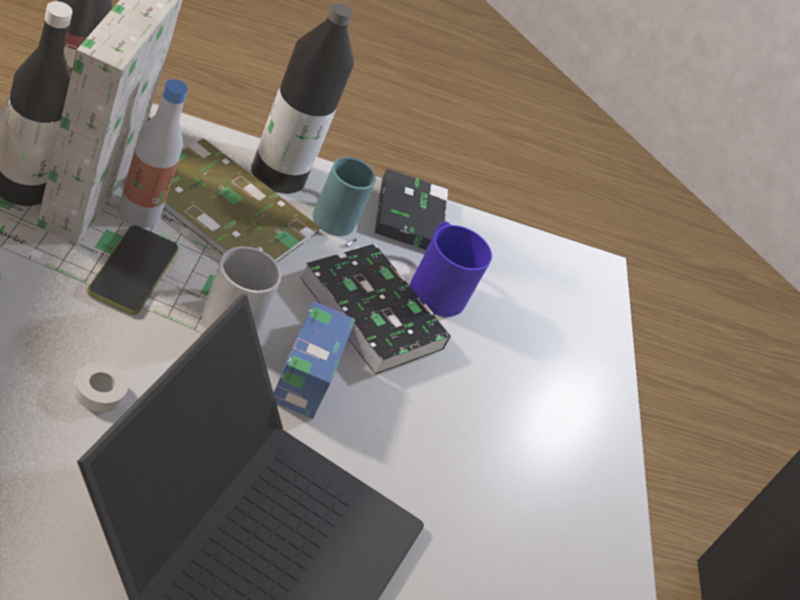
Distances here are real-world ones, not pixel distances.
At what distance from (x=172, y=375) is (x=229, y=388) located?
0.115 metres

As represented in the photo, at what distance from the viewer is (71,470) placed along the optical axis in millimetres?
1528

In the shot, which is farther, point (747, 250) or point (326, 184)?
point (747, 250)

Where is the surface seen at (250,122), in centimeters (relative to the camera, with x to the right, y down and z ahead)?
(-40.3, -47.9, 354.9)

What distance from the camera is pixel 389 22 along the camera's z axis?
4.135 meters

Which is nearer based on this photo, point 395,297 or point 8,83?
point 395,297

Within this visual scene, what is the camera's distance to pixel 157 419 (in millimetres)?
1429

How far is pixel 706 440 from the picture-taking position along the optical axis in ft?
10.904

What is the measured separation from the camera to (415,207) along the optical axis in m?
2.043

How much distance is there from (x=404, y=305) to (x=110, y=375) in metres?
0.451

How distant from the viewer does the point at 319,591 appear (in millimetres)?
1520

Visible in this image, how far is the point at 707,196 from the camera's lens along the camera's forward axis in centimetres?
404.8

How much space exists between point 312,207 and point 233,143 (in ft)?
0.541

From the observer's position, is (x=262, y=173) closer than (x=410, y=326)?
No

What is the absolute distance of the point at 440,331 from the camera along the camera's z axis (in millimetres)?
1862

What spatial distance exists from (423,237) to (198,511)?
653mm

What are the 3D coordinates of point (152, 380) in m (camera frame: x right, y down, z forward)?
(-0.312, 0.102, 1.660)

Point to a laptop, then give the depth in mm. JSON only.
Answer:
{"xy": [234, 489], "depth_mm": 1576}
